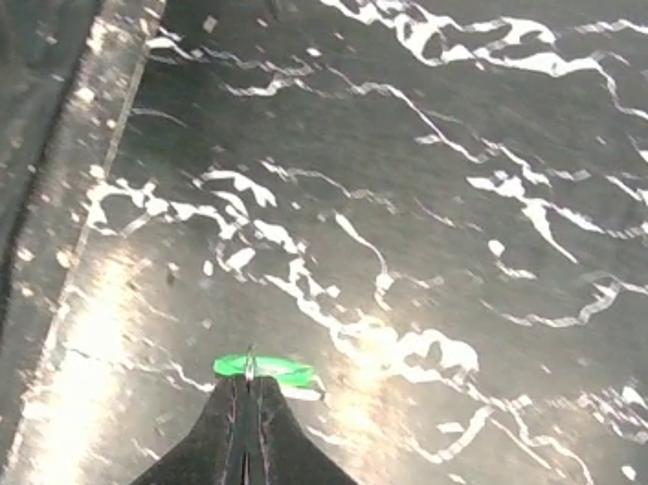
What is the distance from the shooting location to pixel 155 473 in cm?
8.9

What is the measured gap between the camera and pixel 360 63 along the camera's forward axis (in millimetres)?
372

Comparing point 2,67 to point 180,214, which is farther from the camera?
point 180,214

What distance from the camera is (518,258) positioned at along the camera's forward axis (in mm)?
365

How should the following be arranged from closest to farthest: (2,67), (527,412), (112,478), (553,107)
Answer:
(2,67)
(112,478)
(527,412)
(553,107)

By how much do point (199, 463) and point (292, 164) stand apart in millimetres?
278

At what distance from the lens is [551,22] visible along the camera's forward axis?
38.4cm

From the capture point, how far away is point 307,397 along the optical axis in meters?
0.346

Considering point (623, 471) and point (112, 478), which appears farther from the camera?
point (623, 471)

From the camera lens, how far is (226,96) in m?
0.364

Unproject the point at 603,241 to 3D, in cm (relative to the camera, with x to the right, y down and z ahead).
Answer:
(13.7, 0.0, 37.0)

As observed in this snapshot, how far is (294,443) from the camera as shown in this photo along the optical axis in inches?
4.02

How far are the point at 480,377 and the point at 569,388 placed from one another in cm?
4.4

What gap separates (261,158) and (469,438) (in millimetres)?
170

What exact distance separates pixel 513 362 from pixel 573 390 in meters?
0.032

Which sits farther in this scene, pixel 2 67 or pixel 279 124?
pixel 279 124

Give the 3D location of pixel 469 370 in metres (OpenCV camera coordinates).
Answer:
(0.070, 0.062, 0.355)

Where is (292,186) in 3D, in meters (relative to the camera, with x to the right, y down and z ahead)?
(-0.016, -0.027, 0.360)

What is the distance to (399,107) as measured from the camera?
0.371 metres

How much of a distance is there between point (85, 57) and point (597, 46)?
0.260 meters

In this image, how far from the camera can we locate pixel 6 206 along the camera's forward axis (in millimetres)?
351

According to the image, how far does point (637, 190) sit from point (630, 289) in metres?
0.050

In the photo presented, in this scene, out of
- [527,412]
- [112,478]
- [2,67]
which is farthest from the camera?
[527,412]
